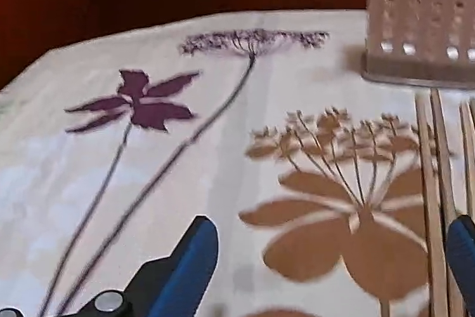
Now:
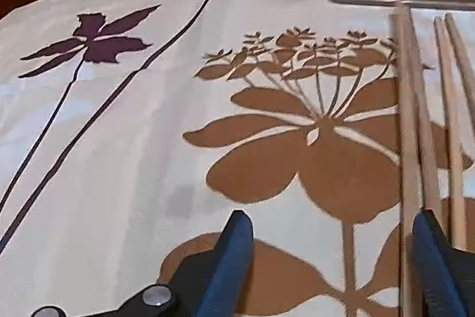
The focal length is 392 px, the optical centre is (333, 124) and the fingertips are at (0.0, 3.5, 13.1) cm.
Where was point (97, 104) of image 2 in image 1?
[151, 174]
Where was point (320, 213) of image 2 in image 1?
[361, 292]
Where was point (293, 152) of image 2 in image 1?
[338, 236]
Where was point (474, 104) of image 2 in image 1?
out of view
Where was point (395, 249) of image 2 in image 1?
out of view
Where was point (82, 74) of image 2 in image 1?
[131, 138]
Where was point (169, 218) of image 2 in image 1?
[235, 292]
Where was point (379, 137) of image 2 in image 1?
[411, 225]
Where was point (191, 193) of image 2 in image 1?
[251, 270]
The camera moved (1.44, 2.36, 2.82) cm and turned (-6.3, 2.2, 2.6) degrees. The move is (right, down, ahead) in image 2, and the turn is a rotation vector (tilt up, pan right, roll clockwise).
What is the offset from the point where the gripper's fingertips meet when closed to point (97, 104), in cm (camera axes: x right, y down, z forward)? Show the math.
In image 1: (151, 174)
Lens distortion: too large to triangulate
Estimated depth ≈ 20.2 cm
Right of the camera ≈ -14.0 cm
Down from the camera ≈ -1.2 cm
From the fingertips = (right, down, depth) - fingertips = (-14.0, -1.2, 20.2) - (0.0, 3.5, 13.1) = (-14.0, -4.7, 7.1) cm
Between the fingers? no
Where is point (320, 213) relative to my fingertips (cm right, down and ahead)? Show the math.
In image 1: (361, 292)
Lens distortion: too large to triangulate
Estimated depth ≈ 14.6 cm
Right of the camera = (x - centre x) * depth / focal length = (320 - 333) * 14.6 / 392 = -0.5 cm
Down from the camera = (y - centre y) * depth / focal length = (213 - 124) * 14.6 / 392 = 3.3 cm
From the fingertips = (right, down, depth) - fingertips = (-0.5, 3.3, 14.6) - (0.0, 3.5, 13.1) = (-0.5, -0.2, 1.5) cm
Between the fingers? no
